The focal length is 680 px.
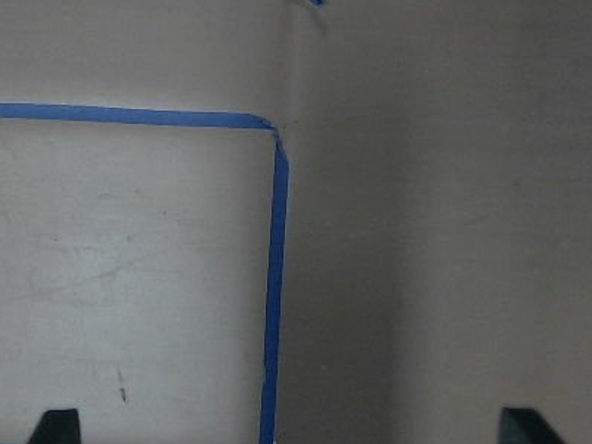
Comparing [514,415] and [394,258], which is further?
[394,258]

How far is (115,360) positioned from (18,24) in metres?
0.239

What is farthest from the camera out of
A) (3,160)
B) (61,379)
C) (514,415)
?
(61,379)

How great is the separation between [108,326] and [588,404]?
342mm

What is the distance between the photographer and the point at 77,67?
440 mm

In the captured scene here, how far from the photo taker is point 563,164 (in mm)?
477

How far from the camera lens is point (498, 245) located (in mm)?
484

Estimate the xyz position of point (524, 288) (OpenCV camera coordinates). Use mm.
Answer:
(157, 45, 491)

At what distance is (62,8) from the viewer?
0.433 metres

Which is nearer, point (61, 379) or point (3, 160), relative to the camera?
point (3, 160)

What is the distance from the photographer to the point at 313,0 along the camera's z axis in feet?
1.443

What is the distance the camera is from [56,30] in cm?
43.5

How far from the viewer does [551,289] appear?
492 mm

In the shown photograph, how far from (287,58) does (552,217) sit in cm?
21.1

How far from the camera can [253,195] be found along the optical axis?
0.465 meters

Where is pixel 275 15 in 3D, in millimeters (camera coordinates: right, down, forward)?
(-13, -136, 444)

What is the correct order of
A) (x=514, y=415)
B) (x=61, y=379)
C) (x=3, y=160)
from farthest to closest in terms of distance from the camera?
(x=61, y=379) > (x=3, y=160) > (x=514, y=415)

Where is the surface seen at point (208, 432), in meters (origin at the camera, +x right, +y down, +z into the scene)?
(-0.062, 0.150, 0.494)

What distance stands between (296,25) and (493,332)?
0.252 meters

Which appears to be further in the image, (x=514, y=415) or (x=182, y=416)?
(x=182, y=416)

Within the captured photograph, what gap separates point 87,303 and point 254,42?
21.2 cm

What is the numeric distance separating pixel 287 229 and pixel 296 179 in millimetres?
35

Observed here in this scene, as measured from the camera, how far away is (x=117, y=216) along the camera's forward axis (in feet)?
1.510
